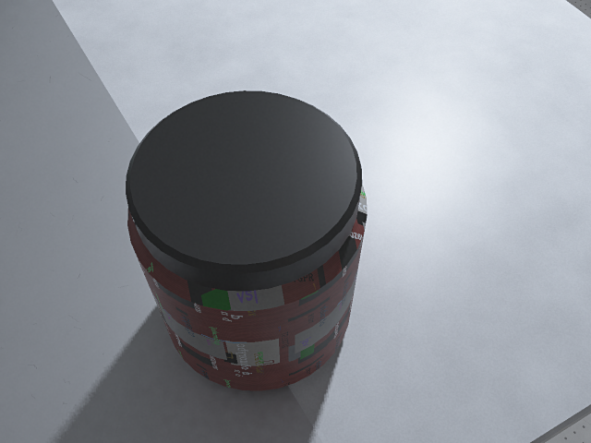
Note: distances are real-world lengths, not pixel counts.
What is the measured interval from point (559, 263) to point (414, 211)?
7.6cm

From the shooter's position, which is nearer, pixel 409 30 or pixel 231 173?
pixel 231 173

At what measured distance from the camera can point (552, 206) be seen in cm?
31.5

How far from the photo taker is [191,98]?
363mm

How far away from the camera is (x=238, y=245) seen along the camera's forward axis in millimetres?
179

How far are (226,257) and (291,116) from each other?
63 mm

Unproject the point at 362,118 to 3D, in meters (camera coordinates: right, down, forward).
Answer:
(0.040, -0.062, 0.353)

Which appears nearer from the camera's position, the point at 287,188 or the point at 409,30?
the point at 287,188

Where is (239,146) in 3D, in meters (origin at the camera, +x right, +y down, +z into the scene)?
(-0.019, -0.026, 0.203)

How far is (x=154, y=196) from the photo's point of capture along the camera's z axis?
0.625ft

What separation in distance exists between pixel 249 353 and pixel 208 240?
0.06 meters

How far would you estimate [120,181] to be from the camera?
325 mm

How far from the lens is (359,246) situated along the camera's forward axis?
20.7 cm

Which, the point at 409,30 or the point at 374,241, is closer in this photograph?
the point at 374,241

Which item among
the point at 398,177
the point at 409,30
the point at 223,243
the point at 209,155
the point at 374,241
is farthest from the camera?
the point at 409,30

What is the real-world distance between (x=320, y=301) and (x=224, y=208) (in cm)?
4.7

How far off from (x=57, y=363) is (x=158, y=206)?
120 millimetres

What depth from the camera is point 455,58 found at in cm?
38.5

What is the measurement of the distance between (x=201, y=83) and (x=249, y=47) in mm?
46

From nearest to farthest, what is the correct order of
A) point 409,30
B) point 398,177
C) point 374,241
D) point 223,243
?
point 223,243, point 374,241, point 398,177, point 409,30

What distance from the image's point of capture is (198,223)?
18.4cm

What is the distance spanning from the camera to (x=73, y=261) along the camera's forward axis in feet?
0.97

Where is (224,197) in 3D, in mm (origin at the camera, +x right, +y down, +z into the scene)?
(-23, -8, 190)
